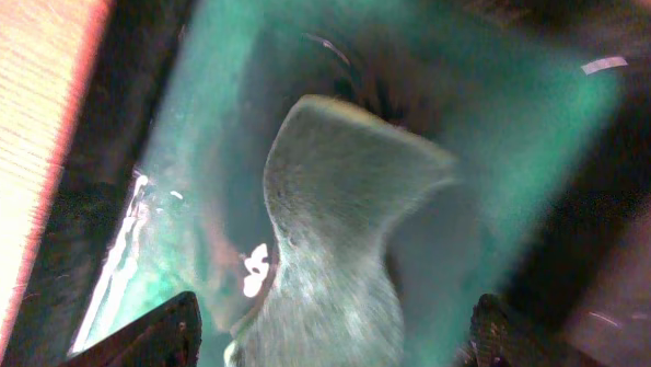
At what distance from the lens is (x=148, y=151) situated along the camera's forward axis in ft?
0.512

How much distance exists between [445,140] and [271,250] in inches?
3.56

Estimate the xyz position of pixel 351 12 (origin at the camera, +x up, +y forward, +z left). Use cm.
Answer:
(6.8, 14.2, -1.1)

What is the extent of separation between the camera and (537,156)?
0.149 meters

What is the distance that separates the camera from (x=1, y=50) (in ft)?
0.500

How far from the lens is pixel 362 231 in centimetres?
15.5

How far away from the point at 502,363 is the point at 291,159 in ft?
0.337

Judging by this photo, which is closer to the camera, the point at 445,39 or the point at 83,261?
the point at 445,39

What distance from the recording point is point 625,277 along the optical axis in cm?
15.7

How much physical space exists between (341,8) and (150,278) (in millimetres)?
147

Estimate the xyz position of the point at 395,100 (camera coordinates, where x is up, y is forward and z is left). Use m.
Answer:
(0.035, 0.147, -0.029)

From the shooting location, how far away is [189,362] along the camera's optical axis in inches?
3.64

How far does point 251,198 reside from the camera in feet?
0.520

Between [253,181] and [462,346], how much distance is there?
126 mm

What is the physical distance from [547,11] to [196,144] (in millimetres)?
154

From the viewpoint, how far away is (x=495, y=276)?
6.30 inches

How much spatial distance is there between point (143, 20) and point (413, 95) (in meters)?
0.114

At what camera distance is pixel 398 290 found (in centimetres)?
16.3

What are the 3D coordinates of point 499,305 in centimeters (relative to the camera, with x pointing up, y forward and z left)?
(-2.9, 8.3, -4.2)
